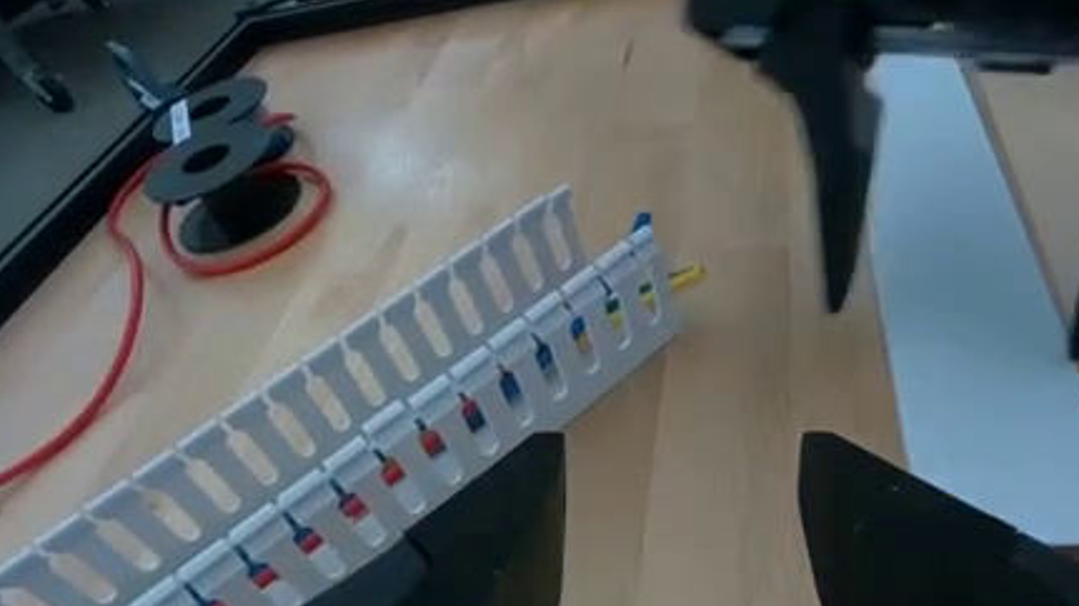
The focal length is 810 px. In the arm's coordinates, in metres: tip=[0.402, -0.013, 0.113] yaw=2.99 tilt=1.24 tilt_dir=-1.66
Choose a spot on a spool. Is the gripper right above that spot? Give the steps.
Spool: at (216, 121)
Going straight down, the gripper lands: below the image
Offset right in the image ≈ -0.242 m
Offset up in the image ≈ 0.333 m
Image right, in the arm's axes = (cos(yaw), sin(yaw)) = (cos(2.99), sin(2.99)) = (-0.989, 0.151)
Image up, in the arm's axes = (-sin(yaw), cos(yaw)) = (-0.151, -0.989)
Move = offset right · image right + offset up · image up = -0.242 · (-0.989, 0.151) + 0.333 · (-0.151, -0.989) = (0.189, -0.366) m
New position = tip + move = (0.402, -0.013) + (0.189, -0.366) = (0.591, -0.379) m
Length of the move = √(0.189² + (-0.366)²) = 0.412 m
Lined up (within 0.02 m)? 0.412 ≥ 0.02, so no
